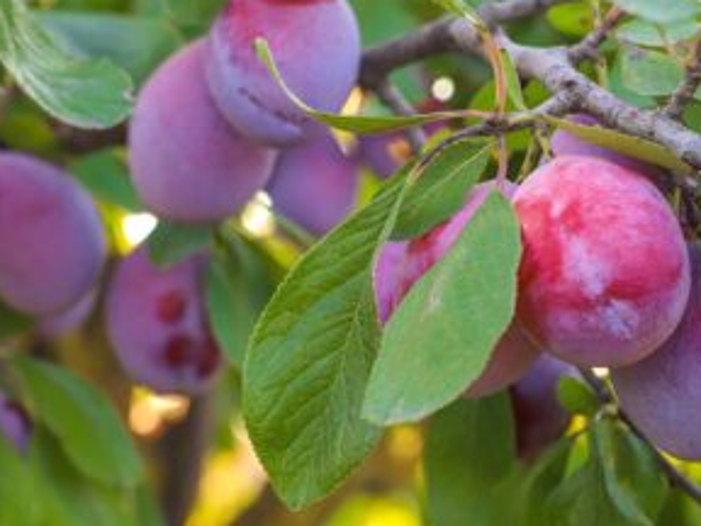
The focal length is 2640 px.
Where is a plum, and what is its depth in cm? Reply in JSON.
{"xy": [692, 383], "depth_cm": 58.7}
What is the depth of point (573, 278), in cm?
55.9
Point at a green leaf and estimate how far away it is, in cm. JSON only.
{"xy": [320, 359], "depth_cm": 59.1}
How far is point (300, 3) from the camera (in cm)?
72.9
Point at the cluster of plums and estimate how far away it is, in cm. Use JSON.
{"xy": [599, 303], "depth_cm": 55.6}
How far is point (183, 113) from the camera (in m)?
0.760
